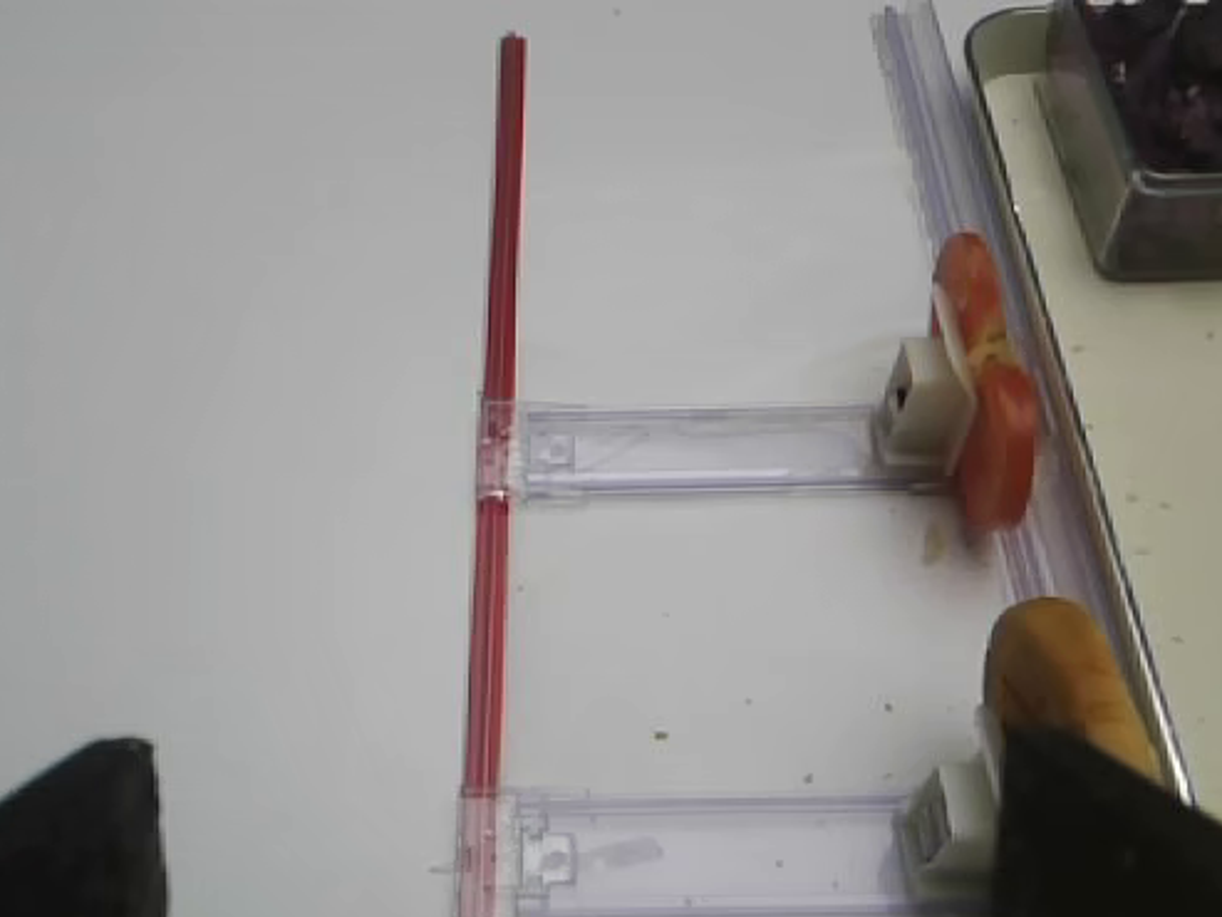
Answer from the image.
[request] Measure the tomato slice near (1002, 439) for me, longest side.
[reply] About 48 mm, I think.
